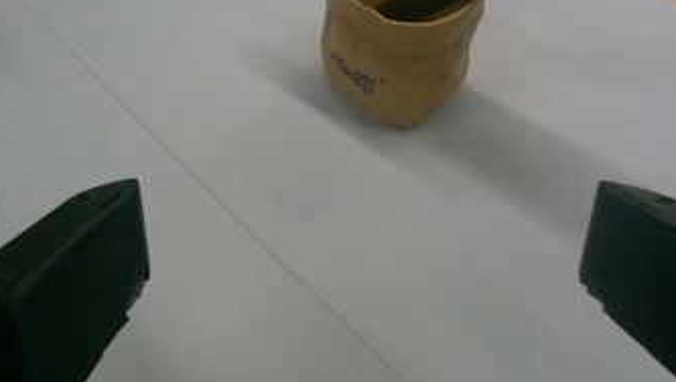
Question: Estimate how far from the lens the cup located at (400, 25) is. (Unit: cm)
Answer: 19.0 cm

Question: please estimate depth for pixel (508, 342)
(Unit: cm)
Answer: 20.0 cm

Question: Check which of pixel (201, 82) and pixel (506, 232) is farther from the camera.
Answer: Pixel (201, 82)

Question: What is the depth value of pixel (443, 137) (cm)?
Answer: 25.2 cm

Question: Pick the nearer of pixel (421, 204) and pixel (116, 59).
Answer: Pixel (421, 204)

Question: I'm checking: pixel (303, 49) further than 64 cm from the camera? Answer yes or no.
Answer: No

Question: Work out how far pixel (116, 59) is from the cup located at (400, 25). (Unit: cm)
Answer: 21.3 cm

